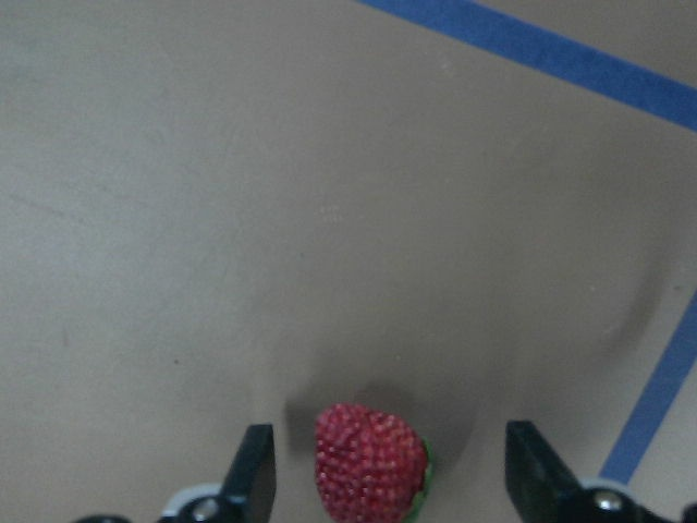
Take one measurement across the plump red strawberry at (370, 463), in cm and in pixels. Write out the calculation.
Actual size ≈ 2.9 cm
Endpoints: (316, 462), (427, 465)
Size in pixels = √((427 - 316)² + (465 - 462)²) = 111 px
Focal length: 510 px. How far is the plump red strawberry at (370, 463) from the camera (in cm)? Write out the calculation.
Distance from the camera = focal length × actual size / size in pixels = 510 × 2.9 / 111 = 13.3 cm
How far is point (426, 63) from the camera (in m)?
0.133
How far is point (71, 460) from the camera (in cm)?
16.0
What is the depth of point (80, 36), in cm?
13.4
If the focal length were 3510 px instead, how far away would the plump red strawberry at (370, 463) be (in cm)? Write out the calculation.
Distance from the camera = focal length × actual size / size in pixels = 3510 × 2.9 / 111 = 91.7 cm
